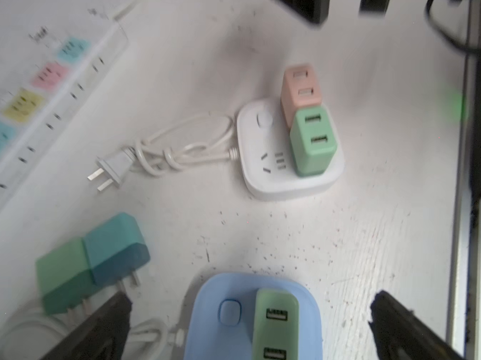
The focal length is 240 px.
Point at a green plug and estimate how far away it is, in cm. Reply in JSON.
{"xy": [274, 335], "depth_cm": 13.9}
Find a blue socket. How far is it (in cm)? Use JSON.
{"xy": [201, 345], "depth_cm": 17.8}
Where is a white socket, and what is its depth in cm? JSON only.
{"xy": [265, 175], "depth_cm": 22.2}
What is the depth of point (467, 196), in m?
0.238
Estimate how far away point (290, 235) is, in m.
0.230
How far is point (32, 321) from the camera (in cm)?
21.0
